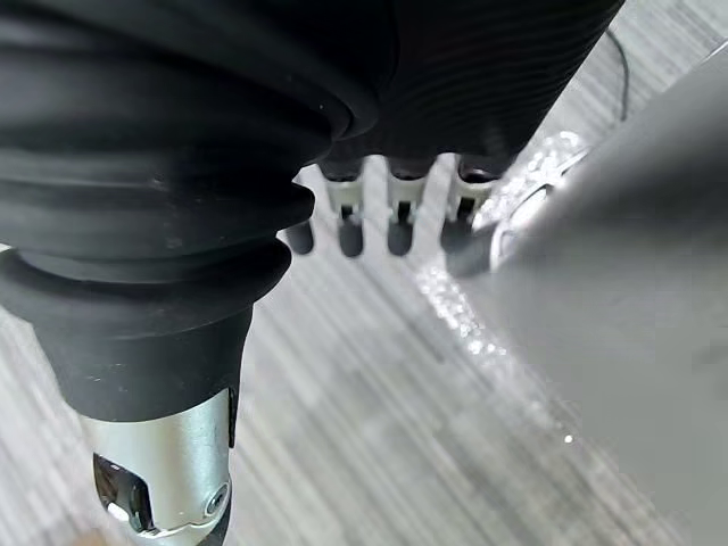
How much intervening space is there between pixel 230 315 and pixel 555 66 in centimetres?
8.2

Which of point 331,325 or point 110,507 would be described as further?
point 331,325

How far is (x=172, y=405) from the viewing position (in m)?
0.074

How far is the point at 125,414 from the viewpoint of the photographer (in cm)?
7.0

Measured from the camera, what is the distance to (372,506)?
66.3cm

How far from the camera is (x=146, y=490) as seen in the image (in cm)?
7.7

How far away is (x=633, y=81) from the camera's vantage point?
515 mm

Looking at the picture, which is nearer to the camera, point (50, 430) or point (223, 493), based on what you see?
point (223, 493)

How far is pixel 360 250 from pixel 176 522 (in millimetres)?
129

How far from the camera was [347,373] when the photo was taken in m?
0.642

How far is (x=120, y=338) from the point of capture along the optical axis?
2.43 inches

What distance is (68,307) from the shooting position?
5.6cm

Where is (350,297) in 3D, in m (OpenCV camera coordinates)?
(-0.007, 0.019, 0.623)

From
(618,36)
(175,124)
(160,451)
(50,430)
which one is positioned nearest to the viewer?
(175,124)

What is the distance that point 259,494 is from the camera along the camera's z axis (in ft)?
2.375

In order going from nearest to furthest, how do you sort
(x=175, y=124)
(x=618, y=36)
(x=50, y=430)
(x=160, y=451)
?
1. (x=175, y=124)
2. (x=160, y=451)
3. (x=618, y=36)
4. (x=50, y=430)

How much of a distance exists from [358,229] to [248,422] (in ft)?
2.183

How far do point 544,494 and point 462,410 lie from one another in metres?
0.194

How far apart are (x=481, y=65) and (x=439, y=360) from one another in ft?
1.888

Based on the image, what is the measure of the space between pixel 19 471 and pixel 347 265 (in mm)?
1075

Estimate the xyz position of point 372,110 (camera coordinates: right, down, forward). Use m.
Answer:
(0.004, -0.035, 0.069)

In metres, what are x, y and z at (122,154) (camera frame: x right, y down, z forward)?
(-0.031, -0.018, 0.046)

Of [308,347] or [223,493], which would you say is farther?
[308,347]
